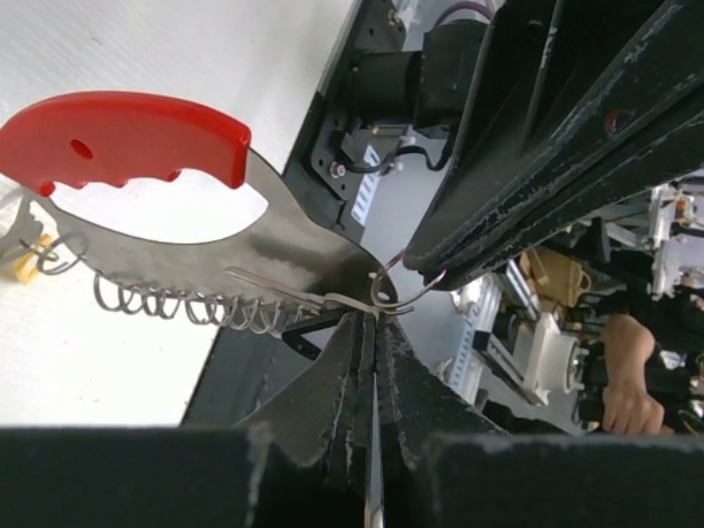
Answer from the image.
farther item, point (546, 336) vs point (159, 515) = Point (546, 336)
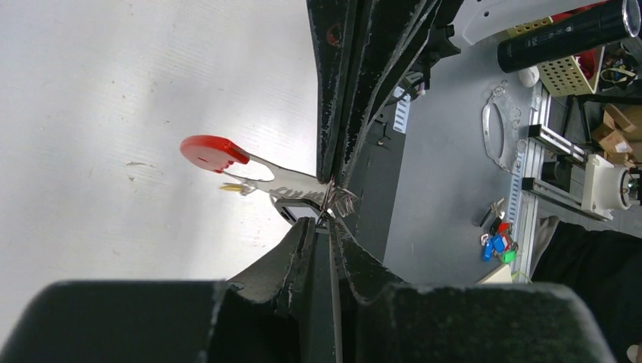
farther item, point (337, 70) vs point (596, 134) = Point (596, 134)
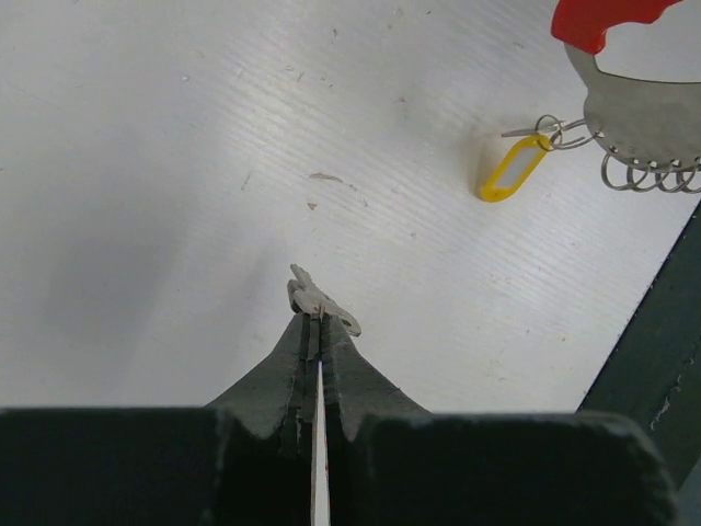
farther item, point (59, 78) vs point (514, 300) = Point (514, 300)
